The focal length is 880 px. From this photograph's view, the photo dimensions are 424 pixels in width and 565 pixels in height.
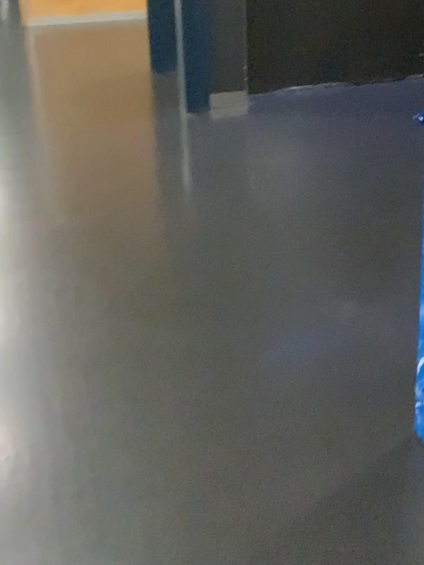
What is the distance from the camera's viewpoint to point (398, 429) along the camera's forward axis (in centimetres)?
238

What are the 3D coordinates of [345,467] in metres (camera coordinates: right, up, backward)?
(0.33, -0.46, -2.24)

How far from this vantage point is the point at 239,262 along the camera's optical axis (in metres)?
3.28

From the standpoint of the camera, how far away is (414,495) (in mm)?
2131

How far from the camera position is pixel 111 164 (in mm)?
4298

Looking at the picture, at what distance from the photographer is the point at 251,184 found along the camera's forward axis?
13.1 ft

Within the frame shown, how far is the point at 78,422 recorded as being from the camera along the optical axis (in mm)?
2445

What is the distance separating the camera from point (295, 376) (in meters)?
2.60

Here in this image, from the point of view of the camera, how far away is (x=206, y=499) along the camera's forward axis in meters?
2.15

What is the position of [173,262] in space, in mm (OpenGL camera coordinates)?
(-146, 77, -3314)

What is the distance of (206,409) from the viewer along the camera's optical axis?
2469mm

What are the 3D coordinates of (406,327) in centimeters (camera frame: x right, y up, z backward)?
(62, -14, -282)

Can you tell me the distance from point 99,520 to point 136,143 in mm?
2790
